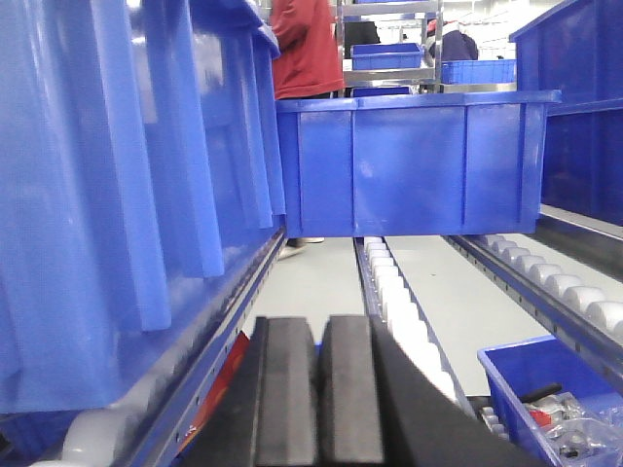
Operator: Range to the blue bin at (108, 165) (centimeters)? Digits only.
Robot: 19.7
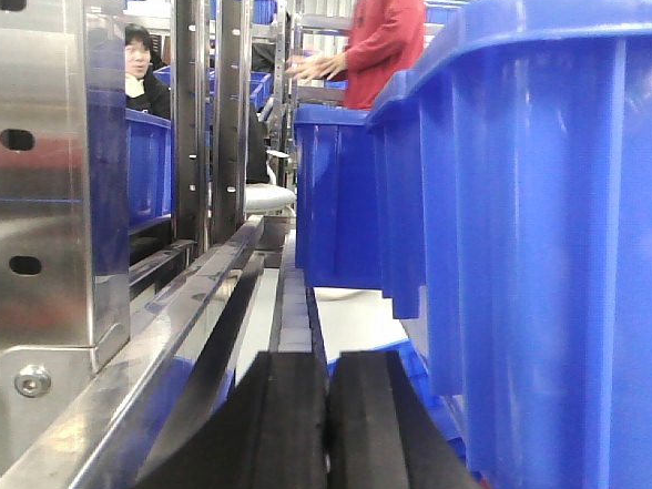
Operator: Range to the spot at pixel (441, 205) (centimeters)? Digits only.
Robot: 23.6
